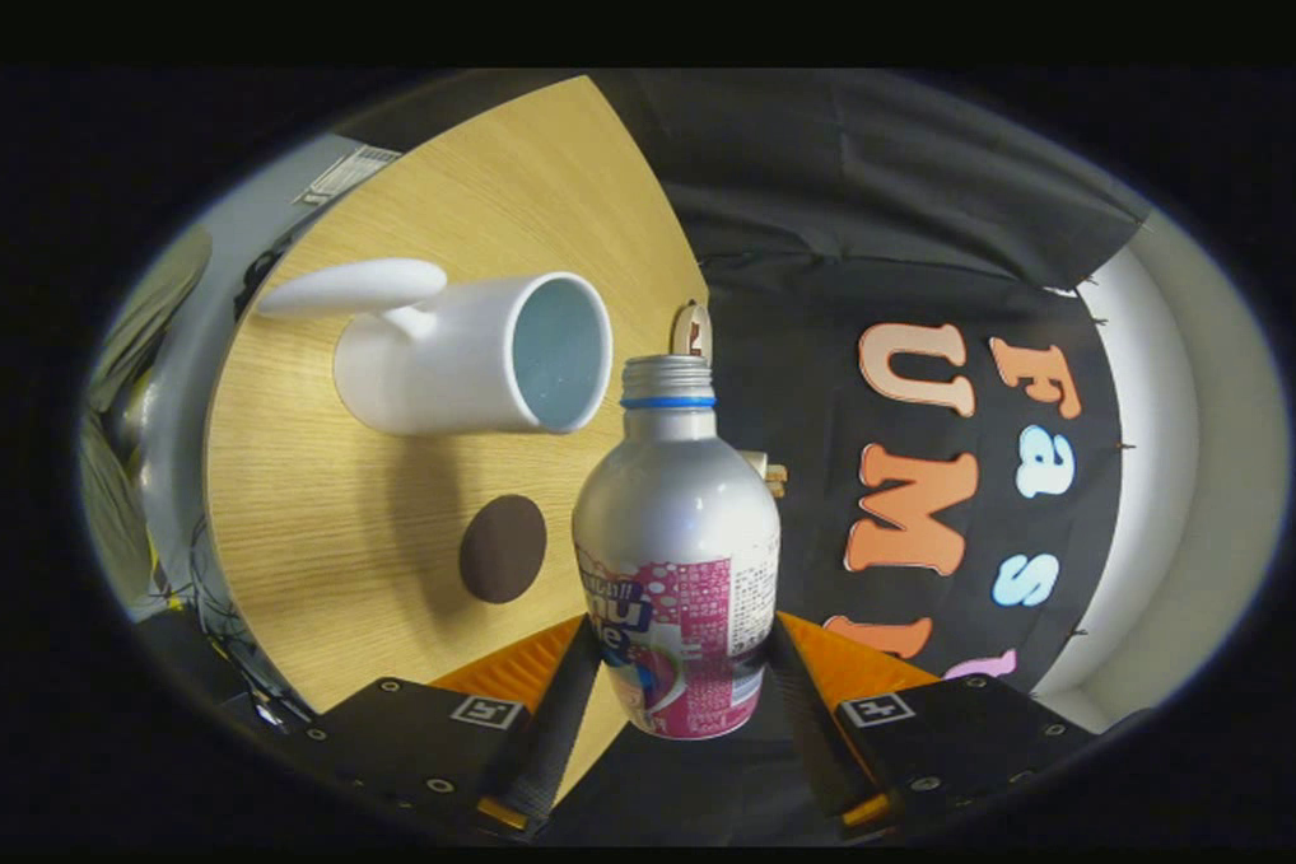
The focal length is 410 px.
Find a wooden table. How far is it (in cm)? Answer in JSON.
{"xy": [355, 535], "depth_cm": 14.3}
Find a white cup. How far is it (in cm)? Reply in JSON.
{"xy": [476, 350], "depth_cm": 12.3}
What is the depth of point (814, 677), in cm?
9.6
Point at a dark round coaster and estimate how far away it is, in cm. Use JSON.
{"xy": [502, 547], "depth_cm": 26.8}
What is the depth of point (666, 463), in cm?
11.5
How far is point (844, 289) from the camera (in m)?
0.857
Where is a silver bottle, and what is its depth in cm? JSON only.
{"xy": [676, 535], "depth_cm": 10.7}
